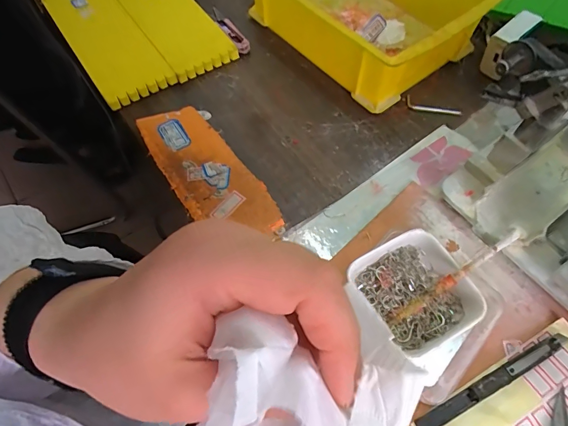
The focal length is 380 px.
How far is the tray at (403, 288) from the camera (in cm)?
29.8
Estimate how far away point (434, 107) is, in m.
0.42
